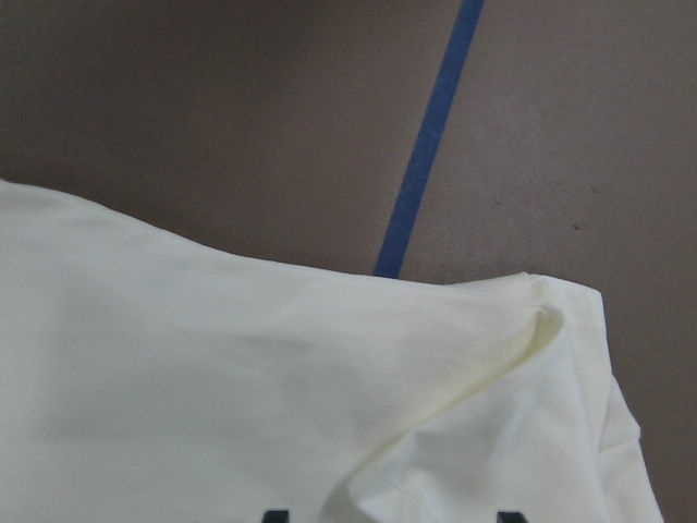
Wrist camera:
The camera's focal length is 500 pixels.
1. In this image, which is closer: the point at column 354, row 136 or the point at column 96, row 405?
the point at column 96, row 405
2. Which one is more distant from the lens: the point at column 596, row 156 or the point at column 25, row 314?
The point at column 596, row 156 is deeper.
3. At what distance from the camera does the point at column 173, row 298 appear?
It's 177 mm away.
4. What's the as-the-crow-flies distance from the point at column 596, row 156 to the point at column 157, row 344?
roughly 202 mm
5. Between the point at column 25, row 314 and the point at column 354, row 136, what's the distance?
They're about 139 mm apart.
